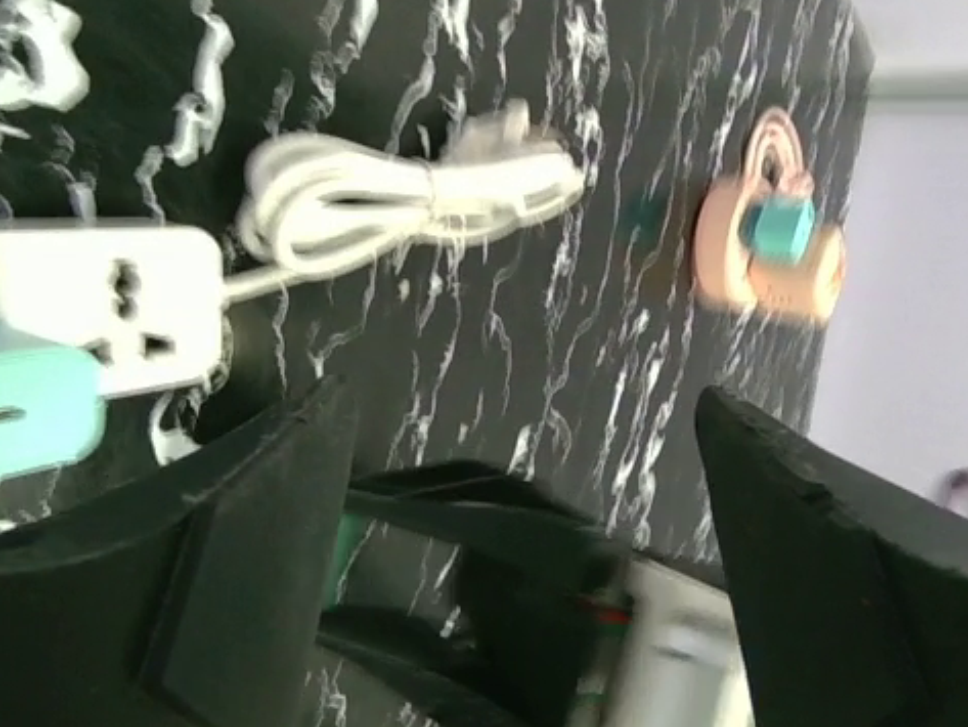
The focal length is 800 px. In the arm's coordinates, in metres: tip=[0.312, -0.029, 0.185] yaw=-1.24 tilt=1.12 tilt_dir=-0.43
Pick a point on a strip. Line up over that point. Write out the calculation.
Strip: pixel (44, 293)
Going straight down, the gripper lands at: (127, 310)
Offset right in the picture ~ -0.023 m
Offset up in the picture ~ 0.008 m
Picture right, in the arm's axes = (cos(yaw), sin(yaw)) = (cos(-1.24), sin(-1.24)) = (0.325, -0.946)
Picture up, in the arm's axes = (-sin(yaw), cos(yaw)) = (0.946, 0.325)
Move = offset right * picture right + offset up * picture up = -0.023 * (0.325, -0.946) + 0.008 * (0.946, 0.325) = (0.000, 0.024) m
Goal = tip + move = (0.312, -0.029) + (0.000, 0.024) = (0.312, -0.005) m
Length of the move = sqrt(0.000**2 + 0.024**2) = 0.024 m
Lined up before moving (within 0.02 m)? 0.024 >= 0.02, so no
